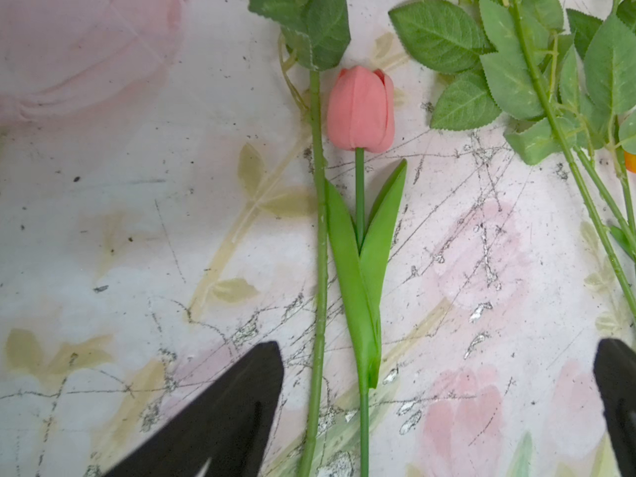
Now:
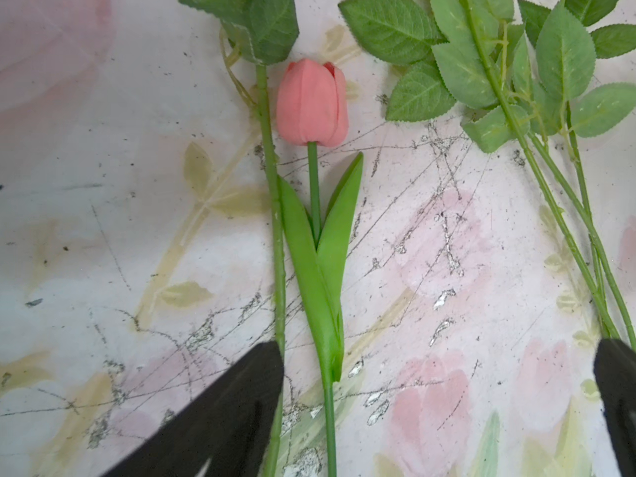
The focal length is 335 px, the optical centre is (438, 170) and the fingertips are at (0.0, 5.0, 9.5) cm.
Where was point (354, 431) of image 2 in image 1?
[386, 439]
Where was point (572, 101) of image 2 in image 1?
[621, 115]
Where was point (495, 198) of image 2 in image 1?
[535, 211]
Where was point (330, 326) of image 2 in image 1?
[370, 331]
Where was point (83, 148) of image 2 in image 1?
[149, 145]
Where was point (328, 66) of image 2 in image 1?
[378, 74]
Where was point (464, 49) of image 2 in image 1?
[512, 59]
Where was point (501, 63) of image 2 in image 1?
[549, 74]
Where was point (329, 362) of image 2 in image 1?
[367, 367]
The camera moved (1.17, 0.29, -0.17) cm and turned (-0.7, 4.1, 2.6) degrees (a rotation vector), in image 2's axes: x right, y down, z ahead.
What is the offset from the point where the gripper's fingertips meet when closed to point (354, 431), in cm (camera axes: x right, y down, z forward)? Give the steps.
Match in image 1: (386, 439)
Lens distortion: small
With the camera's turn undone = (386, 439) rotated by (0.7, -4.1, -2.6) degrees = (374, 438)
Shift in x = 374 - 354 = 20 px
Pixels from centre = 374 - 438 = -64 px
Depth = (focal length × move right - pixels from centre × move ahead) / shift = (335 × 1.17 - (-64) × (-0.17)) / 20 = (391.95 - 10.88) / 20 = 381.07 / 20 = 19.1 cm
Right of the camera ≈ -4.8 cm
Down from the camera ≈ 13.9 cm
Offset = (right, down, depth) - fingertips = (-4.8, 13.9, 19.1) - (0.0, 5.0, 9.5) = (-4.8, 8.9, 9.6) cm
Would closing now pinch that exact spot? no
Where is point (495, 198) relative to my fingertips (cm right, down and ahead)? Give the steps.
Match in image 1: (535, 211)
Lens distortion: small
With the camera's turn undone = (535, 211) rotated by (0.7, -4.1, -2.6) degrees = (511, 202)
Shift in x = 511 - 495 = 16 px
Pixels from centre = 511 - 438 = 73 px
Depth = (focal length × move right - pixels from centre × move ahead) / shift = (335 × 1.17 - 73 × (-0.17)) / 16 = (391.95 - (-12.41)) / 16 = 404.36 / 16 = 25.3 cm
Right of the camera ≈ 4.3 cm
Down from the camera ≈ 1.9 cm
Offset = (right, down, depth) - fingertips = (4.3, 1.9, 25.3) - (0.0, 5.0, 9.5) = (4.3, -3.1, 15.8) cm
Would closing now pinch that exact spot? no
